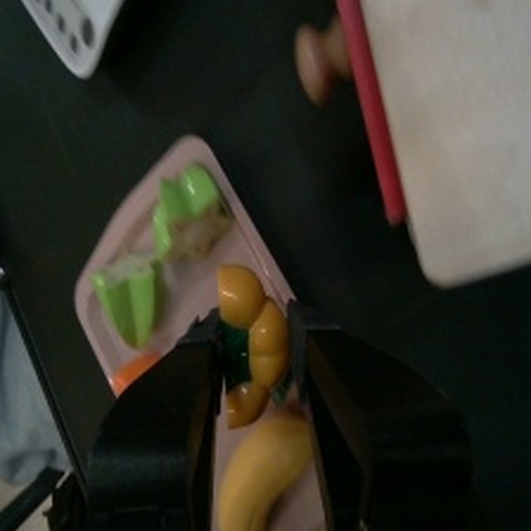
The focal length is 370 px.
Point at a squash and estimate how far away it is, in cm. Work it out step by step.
Position in the image: (259, 463)
Edge pixels: (228, 463), (286, 492)
Size in the image = √((286 − 228)² + (492 − 463)²) = 65 px
Actual size ≈ 3.8 cm
Depth = focal length × actual size / size in the image = 370 × 3.8 / 65 = 21.6 cm
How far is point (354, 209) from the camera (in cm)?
21.4
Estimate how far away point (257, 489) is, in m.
0.227
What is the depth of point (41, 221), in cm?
32.4
